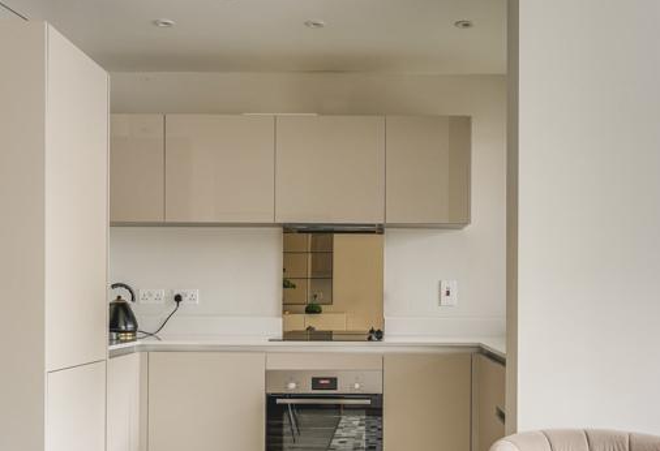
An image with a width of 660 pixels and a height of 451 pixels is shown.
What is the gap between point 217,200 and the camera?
4213mm

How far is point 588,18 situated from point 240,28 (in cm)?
182

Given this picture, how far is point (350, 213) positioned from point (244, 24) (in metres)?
1.10

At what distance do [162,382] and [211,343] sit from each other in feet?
1.05

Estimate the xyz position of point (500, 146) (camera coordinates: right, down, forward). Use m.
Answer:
(1.03, -0.47, 4.47)

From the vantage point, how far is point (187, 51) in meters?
4.29

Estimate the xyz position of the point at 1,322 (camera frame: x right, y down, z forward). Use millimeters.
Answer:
(-1178, 359, 2757)

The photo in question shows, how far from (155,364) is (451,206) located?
1790 mm

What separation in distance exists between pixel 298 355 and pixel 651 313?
5.99 ft

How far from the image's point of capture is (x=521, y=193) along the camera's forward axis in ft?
8.78

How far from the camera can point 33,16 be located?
386cm

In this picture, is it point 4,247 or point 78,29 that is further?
point 78,29

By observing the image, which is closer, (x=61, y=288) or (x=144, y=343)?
(x=61, y=288)

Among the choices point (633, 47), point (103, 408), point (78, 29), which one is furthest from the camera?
point (78, 29)

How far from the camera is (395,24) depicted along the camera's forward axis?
3.78 m

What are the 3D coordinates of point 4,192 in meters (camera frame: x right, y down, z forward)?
(-1.16, -0.11, 2.80)

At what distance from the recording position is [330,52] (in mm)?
4224

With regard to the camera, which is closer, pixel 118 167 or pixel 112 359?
pixel 112 359

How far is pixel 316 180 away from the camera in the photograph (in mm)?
4184

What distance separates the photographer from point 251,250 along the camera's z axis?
4488mm

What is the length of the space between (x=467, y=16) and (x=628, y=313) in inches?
68.0

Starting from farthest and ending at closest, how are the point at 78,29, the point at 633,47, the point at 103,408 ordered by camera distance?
1. the point at 78,29
2. the point at 103,408
3. the point at 633,47

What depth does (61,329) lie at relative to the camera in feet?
9.49
